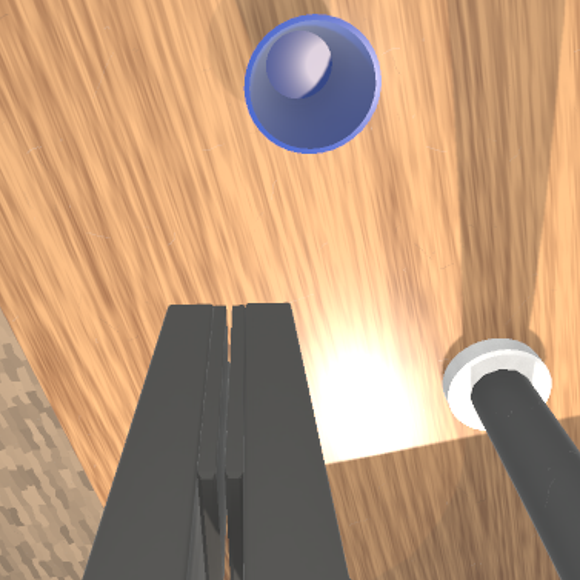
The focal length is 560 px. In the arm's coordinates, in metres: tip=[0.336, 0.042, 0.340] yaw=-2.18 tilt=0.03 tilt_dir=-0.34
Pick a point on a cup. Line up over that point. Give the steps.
Cup: at (313, 83)
Spot straight below the gripper: (246, 98)
Error right in the image ≈ 0.047 m
Error up in the image ≈ -0.008 m, ignoring height (the point only appears above the landing spot because of the viewpoint)
Image right, in the arm's axes = (cos(yaw), sin(yaw)) = (cos(-2.18), sin(-2.18)) = (-0.572, -0.820)
Image up, in the arm's axes = (-sin(yaw), cos(yaw)) = (0.820, -0.572)
Move = error right · image right + error up · image up = 0.047 · (-0.572, -0.820) + (-0.008) · (0.820, -0.572) = (-0.033, -0.034) m
New position = tip + move = (0.336, 0.042) + (-0.033, -0.034) = (0.303, 0.008) m
Distance to move = √((-0.033)² + (-0.034)²) = 0.047 m
Lined up before moving (within 0.02 m)? 0.047 ≥ 0.02, so no
